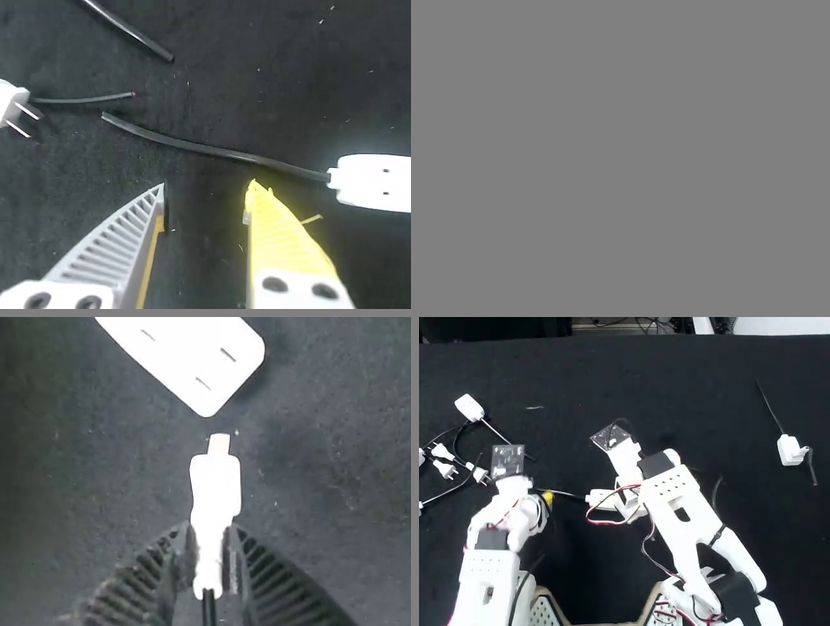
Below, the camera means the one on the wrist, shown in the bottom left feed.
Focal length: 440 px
[request] depth check: the surface at (x=49, y=538) vs the socket seen at (x=174, y=331), which is farther
[reply] The surface at (x=49, y=538).
[request] Is the surface at (x=296, y=322) more in the foreground than the surface at (x=128, y=542)?
[reply] Yes.
[request] Work out how far the surface at (x=296, y=322) is from the socket seen at (x=174, y=331). Spell it out.
[reply] Forty-two millimetres.
[request] How far away from the viewer does the surface at (x=377, y=408) sit? Spell it out.
[reply] One hundred fifty-four millimetres.
[request] The surface at (x=18, y=465): how much farther than the surface at (x=394, y=324)? Spell it out.
[reply] Thirty-three millimetres.
